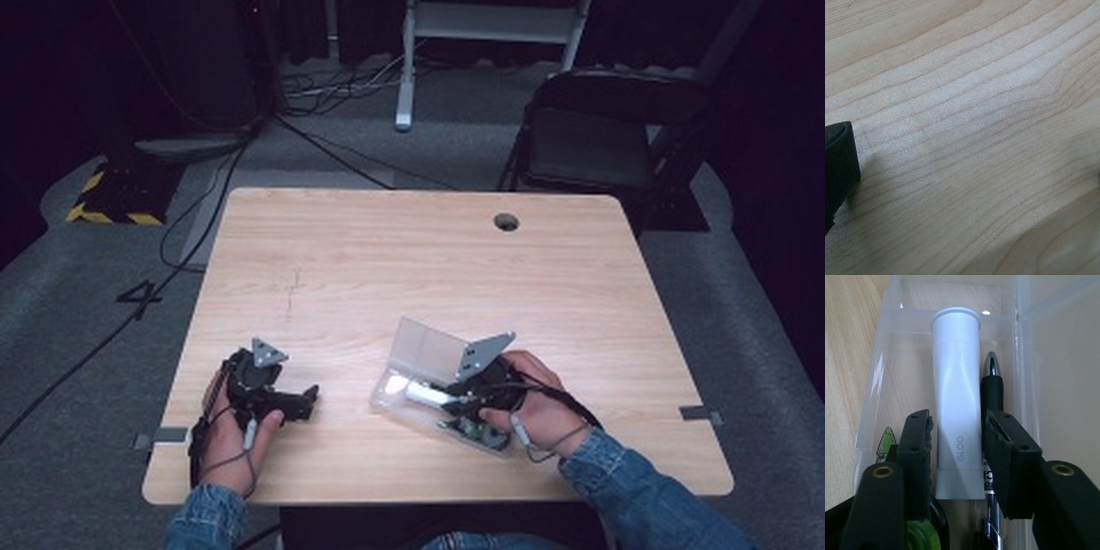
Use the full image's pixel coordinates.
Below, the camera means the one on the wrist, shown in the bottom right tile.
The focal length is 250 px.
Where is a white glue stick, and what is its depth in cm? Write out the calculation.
Location: (957, 390)
Edge pixels: (956, 307), (960, 498)
Span in pixels = √((960 − 956)² + (498 − 307)²) = 191 px
Actual span ≈ 7.0 cm
Depth = focal length × actual span ÷ span in pixels = 250 × 7.0 ÷ 191 = 9.2 cm
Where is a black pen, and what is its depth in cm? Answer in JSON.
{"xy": [992, 386], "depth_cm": 10.4}
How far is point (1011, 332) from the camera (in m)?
0.149
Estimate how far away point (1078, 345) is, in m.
0.147
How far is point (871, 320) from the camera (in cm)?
15.0
